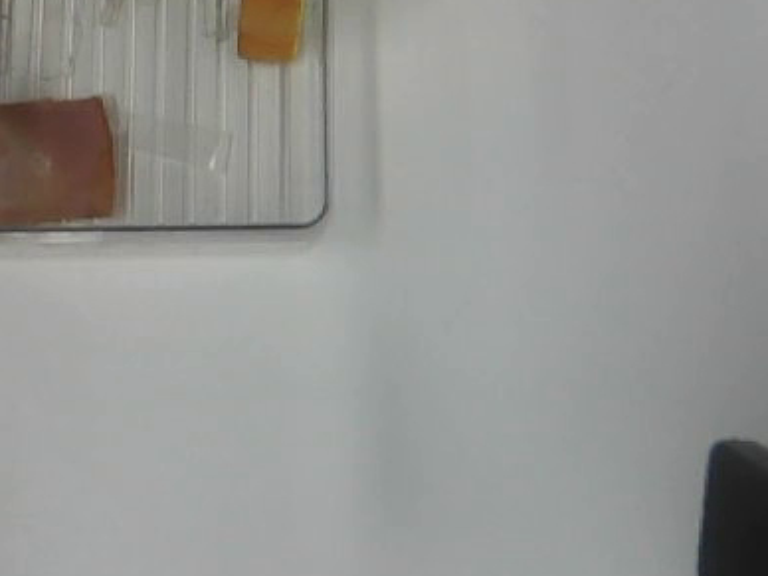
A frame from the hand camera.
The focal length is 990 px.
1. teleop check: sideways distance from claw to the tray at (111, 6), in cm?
left 6.6
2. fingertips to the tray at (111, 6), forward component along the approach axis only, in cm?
26.6
